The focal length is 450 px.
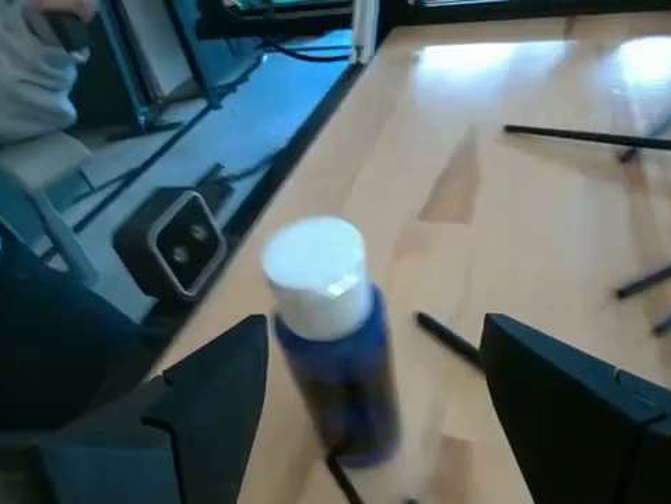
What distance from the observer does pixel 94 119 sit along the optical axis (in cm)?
254.7

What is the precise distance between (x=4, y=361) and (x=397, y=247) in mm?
574

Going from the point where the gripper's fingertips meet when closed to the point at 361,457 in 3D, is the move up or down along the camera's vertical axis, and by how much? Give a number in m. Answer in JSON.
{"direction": "down", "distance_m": 0.056}

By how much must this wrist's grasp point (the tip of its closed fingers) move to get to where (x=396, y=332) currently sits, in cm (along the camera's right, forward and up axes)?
(1.8, 10.7, -2.0)

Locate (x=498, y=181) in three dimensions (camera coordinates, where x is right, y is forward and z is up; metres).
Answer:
(0.104, 0.288, 0.045)

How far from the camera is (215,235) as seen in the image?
0.846ft

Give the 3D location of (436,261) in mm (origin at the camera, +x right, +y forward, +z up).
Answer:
(55, 245, -5)

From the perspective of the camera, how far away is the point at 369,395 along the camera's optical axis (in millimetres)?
140

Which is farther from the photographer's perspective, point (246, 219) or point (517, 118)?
point (517, 118)

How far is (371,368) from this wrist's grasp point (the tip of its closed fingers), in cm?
2.9

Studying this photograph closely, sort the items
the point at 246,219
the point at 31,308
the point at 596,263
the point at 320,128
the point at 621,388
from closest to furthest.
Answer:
1. the point at 621,388
2. the point at 596,263
3. the point at 246,219
4. the point at 320,128
5. the point at 31,308

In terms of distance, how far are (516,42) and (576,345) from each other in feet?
1.178

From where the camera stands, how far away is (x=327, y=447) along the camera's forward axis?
0.166 metres

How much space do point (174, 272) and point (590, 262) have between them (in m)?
0.211

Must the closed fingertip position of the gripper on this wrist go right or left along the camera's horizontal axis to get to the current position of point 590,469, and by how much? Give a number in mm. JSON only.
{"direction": "right", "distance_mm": 27}

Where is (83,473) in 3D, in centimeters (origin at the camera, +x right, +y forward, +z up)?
(-2.2, 3.9, -1.9)

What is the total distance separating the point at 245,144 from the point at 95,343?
67.21 inches

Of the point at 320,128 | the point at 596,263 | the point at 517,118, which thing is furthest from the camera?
the point at 320,128

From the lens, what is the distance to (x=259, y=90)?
2.704 m

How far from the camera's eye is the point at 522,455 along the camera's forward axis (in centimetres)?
8.6

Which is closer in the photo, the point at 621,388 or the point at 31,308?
the point at 621,388

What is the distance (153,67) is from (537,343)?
299.9 centimetres

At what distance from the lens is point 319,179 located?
32.4cm

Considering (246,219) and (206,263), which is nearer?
(206,263)

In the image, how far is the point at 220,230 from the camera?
0.870ft

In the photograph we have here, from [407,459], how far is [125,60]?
2761mm

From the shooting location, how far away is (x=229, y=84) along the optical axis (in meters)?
2.810
